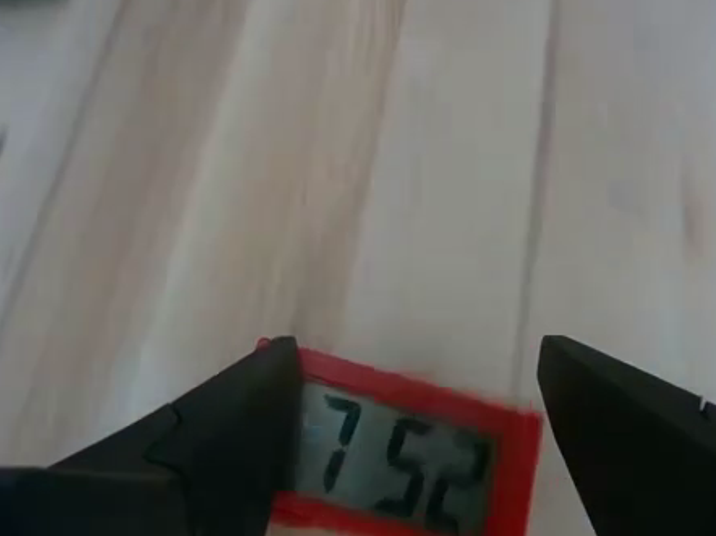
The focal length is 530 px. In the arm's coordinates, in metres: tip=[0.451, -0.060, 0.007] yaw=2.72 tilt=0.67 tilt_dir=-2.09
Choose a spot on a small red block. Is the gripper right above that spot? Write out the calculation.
Small red block: at (407, 462)
Spot straight below the gripper: (414, 370)
Gap right in the picture ≈ -0.004 m
Gap up in the picture ≈ -0.020 m
Picture right, in the arm's axes = (cos(yaw), sin(yaw)) = (cos(2.72), sin(2.72)) = (-0.912, 0.409)
Picture up, in the arm's axes = (-sin(yaw), cos(yaw)) = (-0.409, -0.912)
Move = gap right · picture right + gap up · picture up = -0.004 · (-0.912, 0.409) + (-0.020) · (-0.409, -0.912) = (0.012, 0.017) m
Target = tip + move = (0.451, -0.060) + (0.012, 0.017) = (0.463, -0.043) m
Distance to move = √(0.012² + 0.017²) = 0.021 m
Lined up (within 0.02 m)? 0.021 ≥ 0.02, so no
